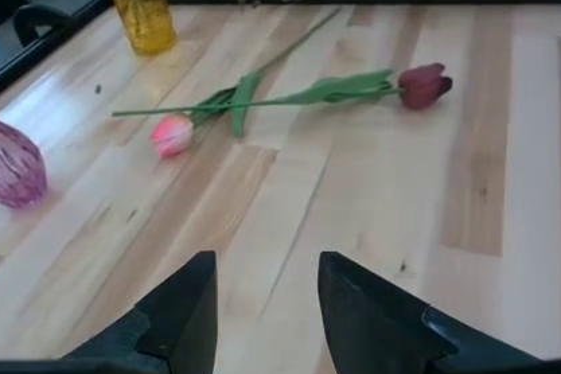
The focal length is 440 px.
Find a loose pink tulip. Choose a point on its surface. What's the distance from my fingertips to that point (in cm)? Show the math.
Where the fingertips would meet: at (268, 274), depth ≈ 11.0 cm
Loose pink tulip: at (172, 133), depth ≈ 39.6 cm
Ahead = object depth - fingertip depth = 39.6 - 11.0 = 28.6 cm
Right of the fingertips ≈ -6.0 cm
Down from the fingertips ≈ -7.7 cm
Total distance = √(ahead² + right² + down²) = √(28.6² + (-6.0)² + (-7.7)²) = 30.2 cm
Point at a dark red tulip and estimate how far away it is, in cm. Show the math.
Position in the image: (423, 84)
Edges: (399, 94), (451, 79)
Size in pixels = √((451 - 399)² + (94 - 79)²) = 54 px
Physical size ≈ 4.6 cm
Distance = focal length · physical size / size in pixels = 440 · 4.6 / 54 = 37.5 cm
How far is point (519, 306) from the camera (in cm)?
25.6
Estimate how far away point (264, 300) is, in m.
0.29
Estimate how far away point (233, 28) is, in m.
0.58
